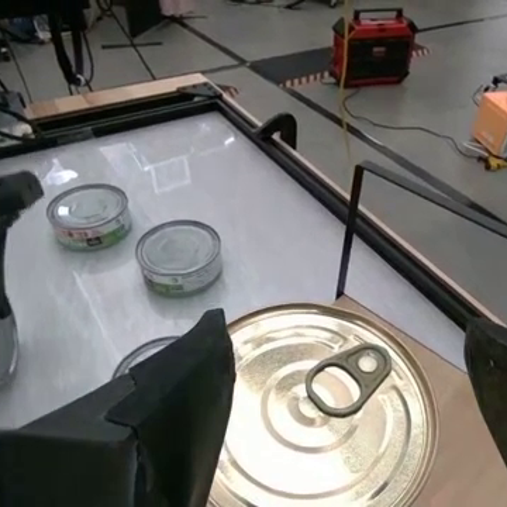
(1) If you flipped this picture across its vertical axis, on which side of the gold lid near 307,457 would the silver lid near 90,204 be: right or left?
Solution: Right
(2) Cropping steadily from the left border, which object starts losing pixels first: the silver lid near 90,204 or the gold lid near 307,457?
Solution: The silver lid
